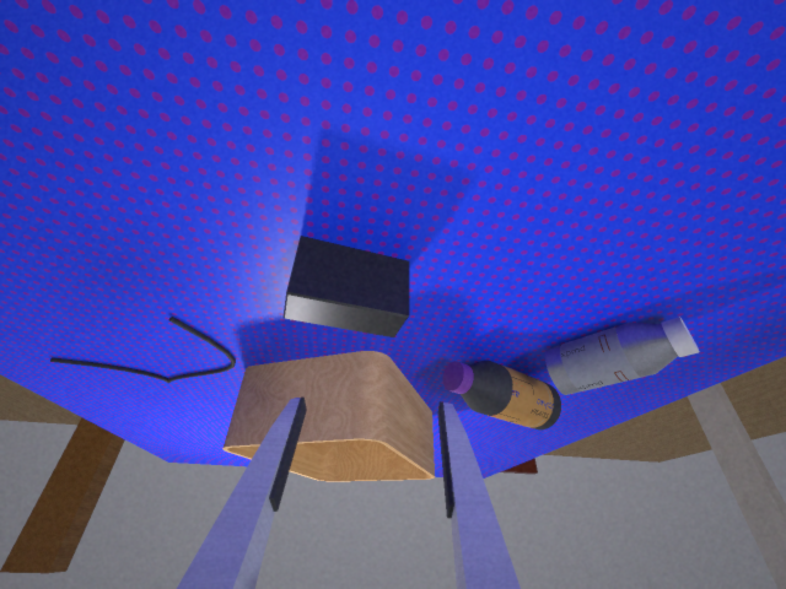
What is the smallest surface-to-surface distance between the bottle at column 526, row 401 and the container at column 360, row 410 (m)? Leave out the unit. 0.05
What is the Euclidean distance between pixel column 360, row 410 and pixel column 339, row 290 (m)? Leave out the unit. 0.16
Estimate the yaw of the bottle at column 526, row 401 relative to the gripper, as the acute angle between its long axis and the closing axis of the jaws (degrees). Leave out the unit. 36
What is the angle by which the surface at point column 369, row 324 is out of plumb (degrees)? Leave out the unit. 90
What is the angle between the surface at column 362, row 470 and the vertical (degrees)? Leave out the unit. 0
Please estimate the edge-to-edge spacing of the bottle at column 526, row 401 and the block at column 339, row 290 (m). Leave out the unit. 0.12
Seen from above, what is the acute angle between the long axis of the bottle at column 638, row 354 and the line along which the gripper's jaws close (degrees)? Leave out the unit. 46
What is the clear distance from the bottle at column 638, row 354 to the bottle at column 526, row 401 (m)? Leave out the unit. 0.03
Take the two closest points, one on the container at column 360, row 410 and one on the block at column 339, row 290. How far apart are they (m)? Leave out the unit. 0.12
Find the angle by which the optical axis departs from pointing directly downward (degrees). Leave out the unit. 54
